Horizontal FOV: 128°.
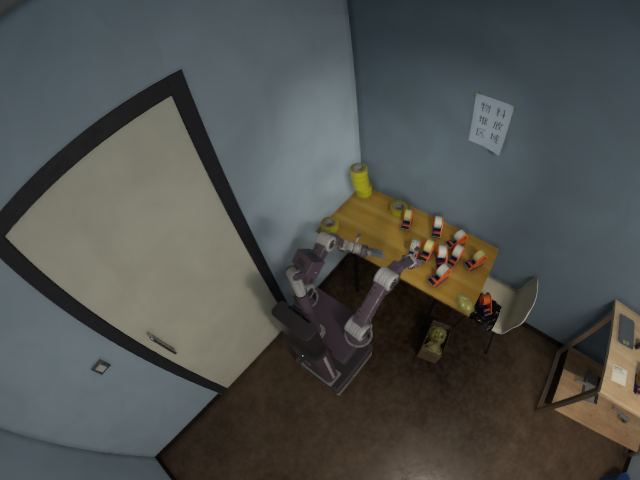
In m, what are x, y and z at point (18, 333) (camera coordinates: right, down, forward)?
(-1.205, 0.374, 0.640)

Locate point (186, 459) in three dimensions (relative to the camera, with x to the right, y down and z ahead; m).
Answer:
(-1.105, 1.817, 1.699)

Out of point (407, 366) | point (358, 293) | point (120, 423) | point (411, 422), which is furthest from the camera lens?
point (358, 293)

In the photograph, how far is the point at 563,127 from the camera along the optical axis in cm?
95.0

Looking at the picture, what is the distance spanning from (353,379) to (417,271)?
99.9 centimetres

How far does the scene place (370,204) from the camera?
2.18 metres

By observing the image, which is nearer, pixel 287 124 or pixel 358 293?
pixel 287 124

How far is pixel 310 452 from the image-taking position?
171.4 centimetres

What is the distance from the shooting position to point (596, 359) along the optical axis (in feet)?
4.99

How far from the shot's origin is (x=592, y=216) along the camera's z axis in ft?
3.53

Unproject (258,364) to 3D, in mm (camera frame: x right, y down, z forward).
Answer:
(-516, 1045, 2215)

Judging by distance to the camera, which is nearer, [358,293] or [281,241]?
[281,241]

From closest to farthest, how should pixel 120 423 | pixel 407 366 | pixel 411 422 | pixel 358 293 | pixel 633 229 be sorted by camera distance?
pixel 633 229 < pixel 120 423 < pixel 411 422 < pixel 407 366 < pixel 358 293

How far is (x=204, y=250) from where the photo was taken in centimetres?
134.3

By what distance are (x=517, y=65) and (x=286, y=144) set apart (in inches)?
49.26

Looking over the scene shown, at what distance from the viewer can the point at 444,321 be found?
221.8 cm

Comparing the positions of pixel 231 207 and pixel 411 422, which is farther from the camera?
pixel 411 422

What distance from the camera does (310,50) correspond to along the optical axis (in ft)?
4.10

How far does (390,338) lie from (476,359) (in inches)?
29.93

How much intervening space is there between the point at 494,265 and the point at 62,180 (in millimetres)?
2524

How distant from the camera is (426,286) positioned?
1682 mm

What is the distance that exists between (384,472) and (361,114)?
8.346 ft

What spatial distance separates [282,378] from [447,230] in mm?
1714
